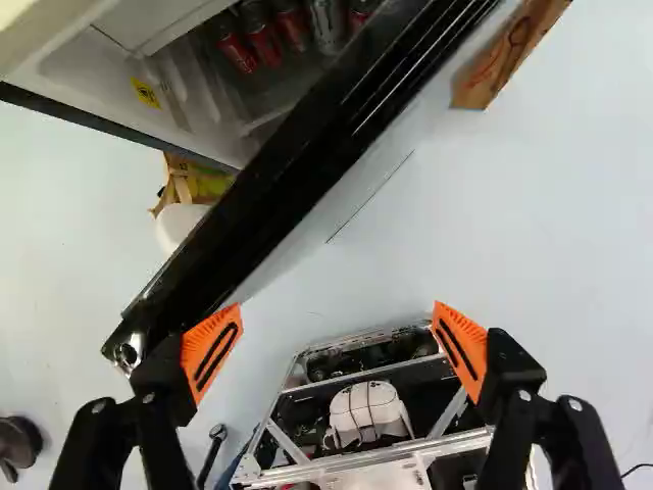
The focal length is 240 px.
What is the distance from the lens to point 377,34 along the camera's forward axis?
16.3cm

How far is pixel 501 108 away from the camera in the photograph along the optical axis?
2.708ft

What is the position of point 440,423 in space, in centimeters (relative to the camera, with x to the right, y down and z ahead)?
(19.3, 31.4, 45.3)

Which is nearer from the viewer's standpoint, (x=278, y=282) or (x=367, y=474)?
(x=367, y=474)

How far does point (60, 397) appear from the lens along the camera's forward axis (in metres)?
1.210

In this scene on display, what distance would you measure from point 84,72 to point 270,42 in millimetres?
322

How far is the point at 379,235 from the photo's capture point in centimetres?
91.4

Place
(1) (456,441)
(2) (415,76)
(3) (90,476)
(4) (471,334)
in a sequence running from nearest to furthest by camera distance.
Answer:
1. (3) (90,476)
2. (4) (471,334)
3. (2) (415,76)
4. (1) (456,441)

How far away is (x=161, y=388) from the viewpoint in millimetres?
108

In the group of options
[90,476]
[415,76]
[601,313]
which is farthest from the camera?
[601,313]

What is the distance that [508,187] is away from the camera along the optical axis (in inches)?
33.83

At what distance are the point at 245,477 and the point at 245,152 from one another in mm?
638

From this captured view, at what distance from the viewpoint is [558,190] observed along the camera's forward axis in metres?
0.846

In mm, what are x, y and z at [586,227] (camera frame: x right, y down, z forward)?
(890, -100, 855)

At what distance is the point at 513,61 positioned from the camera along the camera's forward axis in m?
0.650

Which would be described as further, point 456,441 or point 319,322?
point 319,322

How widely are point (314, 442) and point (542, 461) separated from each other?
38.16 inches

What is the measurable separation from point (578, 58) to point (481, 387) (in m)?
1.228

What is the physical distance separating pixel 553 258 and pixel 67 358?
2.187 metres

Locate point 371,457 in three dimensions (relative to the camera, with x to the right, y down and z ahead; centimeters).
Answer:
(6.2, 35.9, 42.9)

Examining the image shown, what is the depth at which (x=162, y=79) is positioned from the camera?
310 millimetres

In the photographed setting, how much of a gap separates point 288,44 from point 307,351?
904 mm

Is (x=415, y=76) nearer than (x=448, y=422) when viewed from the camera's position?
Yes
